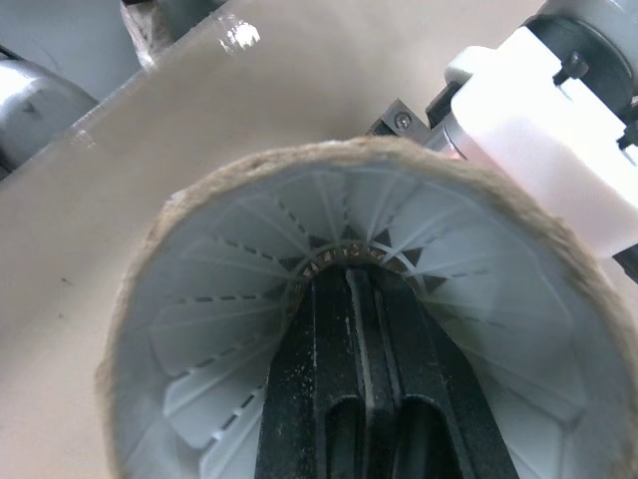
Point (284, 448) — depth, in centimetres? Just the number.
5.3

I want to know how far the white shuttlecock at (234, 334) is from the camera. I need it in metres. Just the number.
0.082

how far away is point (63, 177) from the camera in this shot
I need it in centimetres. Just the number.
18.0

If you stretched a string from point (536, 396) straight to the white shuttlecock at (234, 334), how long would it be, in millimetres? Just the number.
58

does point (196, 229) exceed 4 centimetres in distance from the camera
yep

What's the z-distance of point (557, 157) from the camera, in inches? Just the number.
3.0

